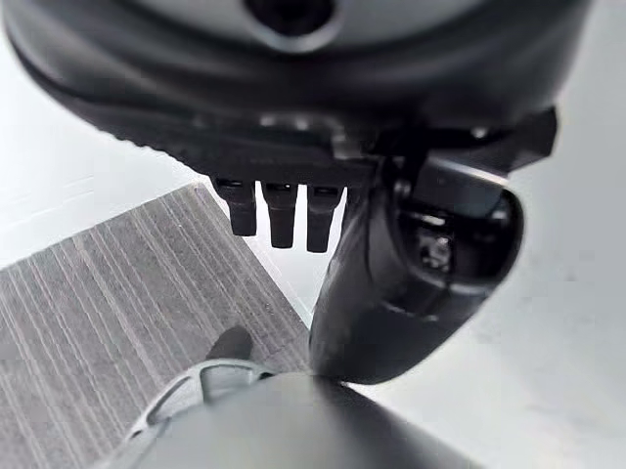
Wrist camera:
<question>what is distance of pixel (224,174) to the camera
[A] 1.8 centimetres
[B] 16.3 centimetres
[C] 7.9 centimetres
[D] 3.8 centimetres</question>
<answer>C</answer>
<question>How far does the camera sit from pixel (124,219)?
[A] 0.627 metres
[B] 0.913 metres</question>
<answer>A</answer>
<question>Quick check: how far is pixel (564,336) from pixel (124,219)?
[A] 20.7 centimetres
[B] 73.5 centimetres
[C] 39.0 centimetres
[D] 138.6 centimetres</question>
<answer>B</answer>
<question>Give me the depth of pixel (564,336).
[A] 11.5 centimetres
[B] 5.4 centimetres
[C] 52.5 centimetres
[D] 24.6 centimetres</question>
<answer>A</answer>
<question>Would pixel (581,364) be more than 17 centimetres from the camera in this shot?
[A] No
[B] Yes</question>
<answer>A</answer>
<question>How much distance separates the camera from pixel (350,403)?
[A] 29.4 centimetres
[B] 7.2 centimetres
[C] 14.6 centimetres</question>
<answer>B</answer>
